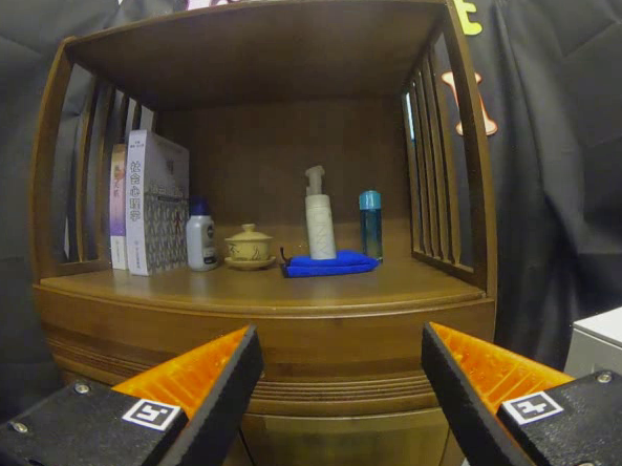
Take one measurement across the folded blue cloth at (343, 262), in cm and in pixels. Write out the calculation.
Actual span ~ 14.0 cm
Opposite edges: (283, 268), (377, 259)
Apparent span = sqrt((377 - 283)**2 + (268 - 259)**2) = 94 px
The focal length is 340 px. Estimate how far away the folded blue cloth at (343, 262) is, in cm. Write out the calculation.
Distance = focal length * actual span / apparent span = 340 * 14.0 / 94 = 50.6 cm
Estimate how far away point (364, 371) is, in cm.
28.8
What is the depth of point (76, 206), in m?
0.411
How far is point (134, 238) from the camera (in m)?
0.443
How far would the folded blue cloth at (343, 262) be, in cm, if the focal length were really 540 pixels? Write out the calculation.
Distance = focal length * actual span / apparent span = 540 * 14.0 / 94 = 80.4 cm
